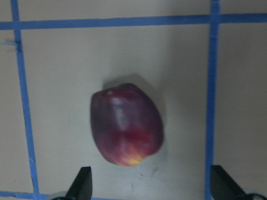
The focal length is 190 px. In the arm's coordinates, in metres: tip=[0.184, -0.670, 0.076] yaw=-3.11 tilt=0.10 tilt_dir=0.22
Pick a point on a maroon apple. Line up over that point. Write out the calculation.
Maroon apple: pixel (126, 125)
Going straight down, the gripper lands at: (151, 148)
Offset right in the image ≈ -0.025 m
Offset up in the image ≈ 0.026 m
Image right, in the arm's axes = (cos(yaw), sin(yaw)) = (cos(-3.11), sin(-3.11)) = (-1.000, -0.032)
Image up, in the arm's axes = (-sin(yaw), cos(yaw)) = (0.032, -1.000)
Move = offset right × image right + offset up × image up = -0.025 × (-1.000, -0.032) + 0.026 × (0.032, -1.000) = (0.026, -0.025) m
Goal = tip + move = (0.184, -0.670) + (0.026, -0.025) = (0.210, -0.695) m
Length of the move = √(0.026² + (-0.025)²) = 0.036 m
Lined up already (within 0.02 m)? 0.036 ≥ 0.02, so no
